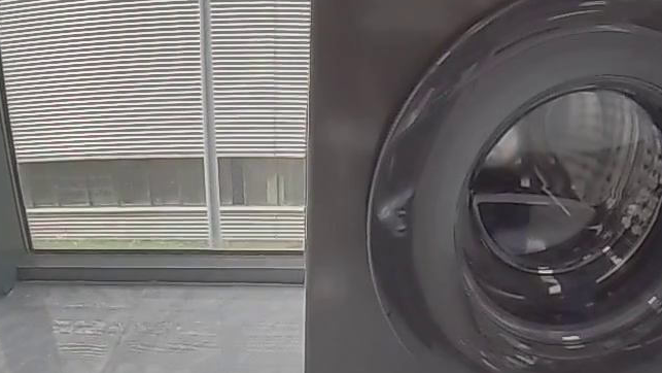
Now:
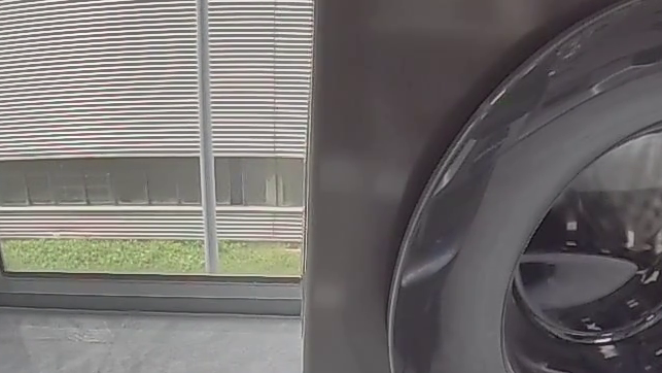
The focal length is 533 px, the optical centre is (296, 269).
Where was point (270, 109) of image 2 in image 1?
[273, 99]
